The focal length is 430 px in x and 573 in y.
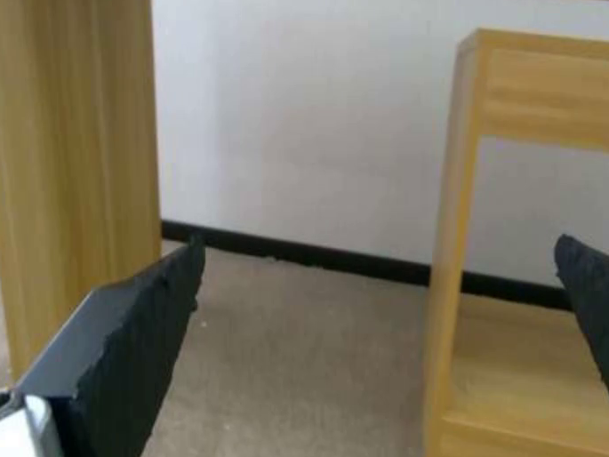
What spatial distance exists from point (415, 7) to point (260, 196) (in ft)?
1.691

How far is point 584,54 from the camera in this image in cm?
37.9

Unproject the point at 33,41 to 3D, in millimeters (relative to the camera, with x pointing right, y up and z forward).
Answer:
(-416, 216, 719)

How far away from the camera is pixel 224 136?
3.800ft

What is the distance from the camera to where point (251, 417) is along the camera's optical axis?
649 millimetres

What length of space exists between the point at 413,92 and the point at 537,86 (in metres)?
0.612

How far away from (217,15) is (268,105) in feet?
0.673

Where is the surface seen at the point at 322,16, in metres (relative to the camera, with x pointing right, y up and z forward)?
(0.044, 0.371, 1.027)

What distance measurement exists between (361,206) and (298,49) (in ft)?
1.057

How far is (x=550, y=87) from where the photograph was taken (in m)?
0.391

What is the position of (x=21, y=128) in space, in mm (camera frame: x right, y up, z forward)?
(-435, 115, 718)

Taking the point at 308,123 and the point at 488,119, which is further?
the point at 308,123

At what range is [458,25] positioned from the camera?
0.939 m

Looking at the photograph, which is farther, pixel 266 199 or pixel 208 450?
pixel 266 199

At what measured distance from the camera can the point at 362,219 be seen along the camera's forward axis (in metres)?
1.080

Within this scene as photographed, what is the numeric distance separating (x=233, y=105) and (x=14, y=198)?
532mm

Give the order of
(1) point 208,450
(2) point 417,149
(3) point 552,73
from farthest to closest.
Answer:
(2) point 417,149, (1) point 208,450, (3) point 552,73

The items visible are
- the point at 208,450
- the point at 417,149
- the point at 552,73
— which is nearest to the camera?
the point at 552,73

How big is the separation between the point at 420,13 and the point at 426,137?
0.673ft

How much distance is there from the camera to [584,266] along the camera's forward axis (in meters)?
0.103

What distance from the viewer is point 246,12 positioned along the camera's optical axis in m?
1.082

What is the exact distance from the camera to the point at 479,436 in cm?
51.4

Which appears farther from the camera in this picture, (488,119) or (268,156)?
(268,156)
